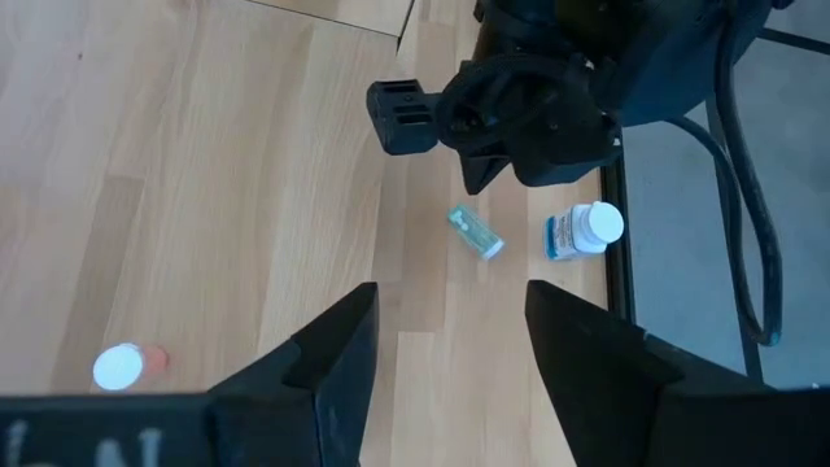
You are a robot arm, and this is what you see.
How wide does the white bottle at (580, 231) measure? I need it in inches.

1.9 inches

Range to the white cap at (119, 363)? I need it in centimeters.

26.4 centimeters

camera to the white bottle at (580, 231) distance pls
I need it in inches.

16.3 inches

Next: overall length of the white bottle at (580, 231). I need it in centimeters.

8.4 centimeters

